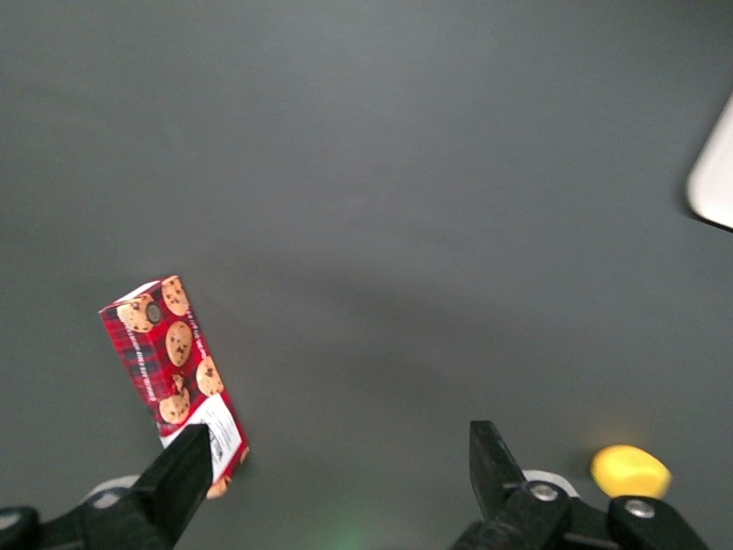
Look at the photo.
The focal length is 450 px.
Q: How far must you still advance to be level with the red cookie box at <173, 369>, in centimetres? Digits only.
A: 30.2
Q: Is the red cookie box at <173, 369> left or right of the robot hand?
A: left
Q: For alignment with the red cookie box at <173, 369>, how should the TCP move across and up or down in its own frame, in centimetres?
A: left 19.7, then down 9.4
